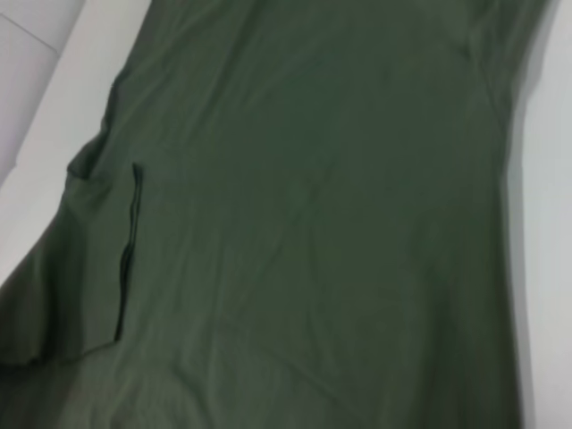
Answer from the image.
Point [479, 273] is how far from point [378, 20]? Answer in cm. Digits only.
21.0
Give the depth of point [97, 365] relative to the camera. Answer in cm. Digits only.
41.8
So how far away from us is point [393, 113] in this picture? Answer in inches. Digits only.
12.6
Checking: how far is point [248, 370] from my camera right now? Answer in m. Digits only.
0.307
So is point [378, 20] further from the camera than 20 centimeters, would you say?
yes
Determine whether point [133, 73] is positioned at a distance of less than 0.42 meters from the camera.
no
